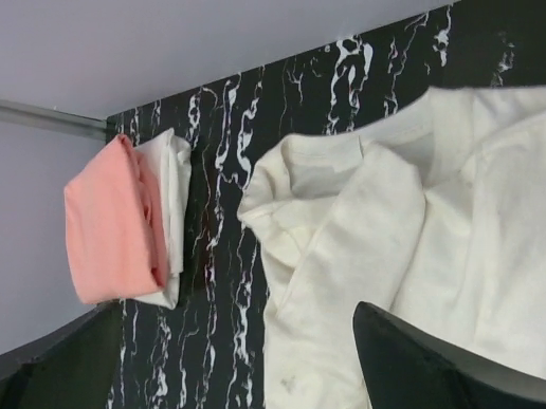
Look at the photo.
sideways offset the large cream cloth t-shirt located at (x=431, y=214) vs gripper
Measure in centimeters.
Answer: About 14.6 centimeters right, I think.
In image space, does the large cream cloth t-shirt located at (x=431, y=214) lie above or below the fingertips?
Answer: The large cream cloth t-shirt located at (x=431, y=214) appears above the fingertips in the shot.
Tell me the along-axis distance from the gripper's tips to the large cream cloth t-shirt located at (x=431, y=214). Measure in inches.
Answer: I'd say 5.7 inches.
